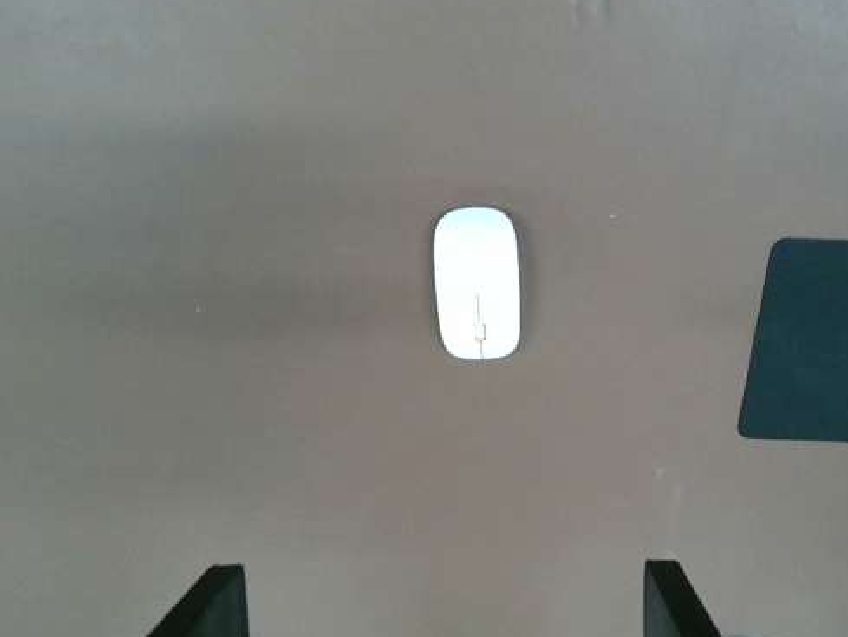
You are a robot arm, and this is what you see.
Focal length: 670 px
<question>The white mouse: how wide?</question>
<answer>About 2.2 in</answer>
<question>Need depth of the white mouse from the camera.</question>
<answer>About 18.0 in</answer>
